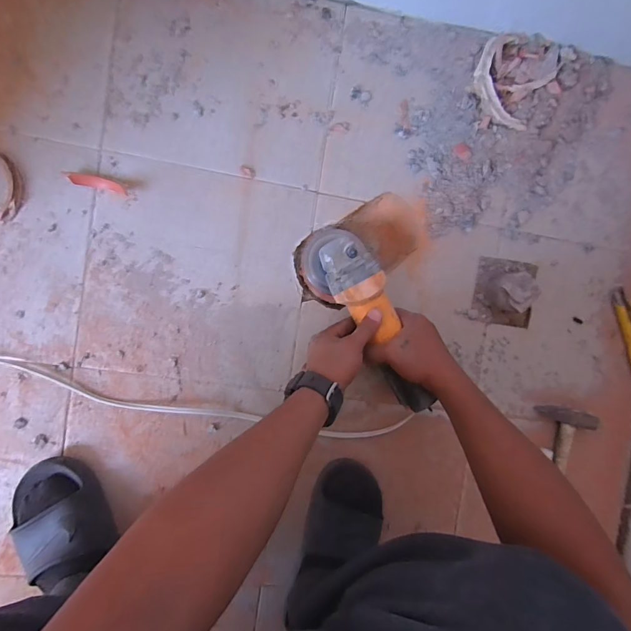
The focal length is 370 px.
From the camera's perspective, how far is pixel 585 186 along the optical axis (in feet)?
1.98

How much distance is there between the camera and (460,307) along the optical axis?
0.58 meters

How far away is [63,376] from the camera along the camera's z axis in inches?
20.32

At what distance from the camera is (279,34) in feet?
1.76

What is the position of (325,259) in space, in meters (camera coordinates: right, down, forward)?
(0.014, -0.075, 0.499)

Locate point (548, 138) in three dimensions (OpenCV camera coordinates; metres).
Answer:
(0.374, -0.283, 0.580)

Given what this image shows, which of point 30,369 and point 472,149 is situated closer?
point 30,369

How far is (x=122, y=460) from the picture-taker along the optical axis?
52.8 cm

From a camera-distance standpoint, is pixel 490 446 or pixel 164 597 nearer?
pixel 164 597

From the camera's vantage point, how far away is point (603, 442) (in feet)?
2.09

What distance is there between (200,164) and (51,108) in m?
0.20

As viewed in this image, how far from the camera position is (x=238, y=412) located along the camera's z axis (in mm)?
541

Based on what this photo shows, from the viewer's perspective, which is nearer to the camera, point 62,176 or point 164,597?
point 164,597

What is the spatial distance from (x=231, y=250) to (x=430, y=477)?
0.47 m

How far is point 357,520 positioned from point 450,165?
21.63 inches

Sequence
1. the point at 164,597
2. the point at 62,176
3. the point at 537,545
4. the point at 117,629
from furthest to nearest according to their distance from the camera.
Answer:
the point at 62,176 > the point at 537,545 > the point at 164,597 > the point at 117,629

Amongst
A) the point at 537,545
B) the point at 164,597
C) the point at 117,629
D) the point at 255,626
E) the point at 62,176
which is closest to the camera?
the point at 117,629

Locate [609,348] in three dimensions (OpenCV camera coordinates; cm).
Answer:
(50.5, 5.8, 61.1)

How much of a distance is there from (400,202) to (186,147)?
323mm

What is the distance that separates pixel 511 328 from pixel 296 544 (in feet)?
1.59

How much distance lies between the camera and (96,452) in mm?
522

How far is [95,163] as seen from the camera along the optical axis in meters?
0.51

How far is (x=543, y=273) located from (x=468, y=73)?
0.34 m
